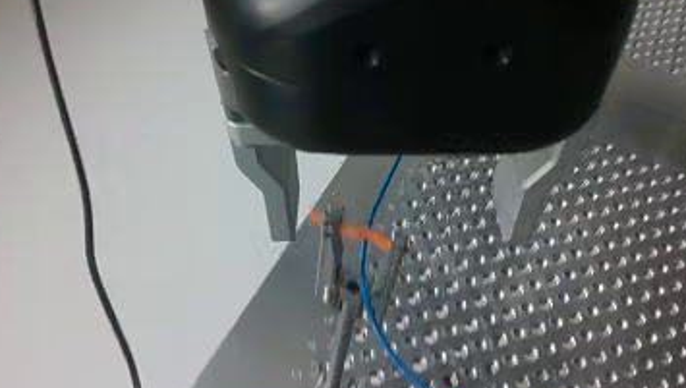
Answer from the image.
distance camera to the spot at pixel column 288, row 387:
34.3 cm
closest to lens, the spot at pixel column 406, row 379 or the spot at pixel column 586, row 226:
the spot at pixel column 406, row 379
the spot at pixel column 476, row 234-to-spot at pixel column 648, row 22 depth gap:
18.8 cm
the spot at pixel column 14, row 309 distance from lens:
65.8 cm
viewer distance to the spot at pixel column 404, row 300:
38.2 cm
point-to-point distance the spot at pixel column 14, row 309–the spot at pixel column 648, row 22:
74.8 cm
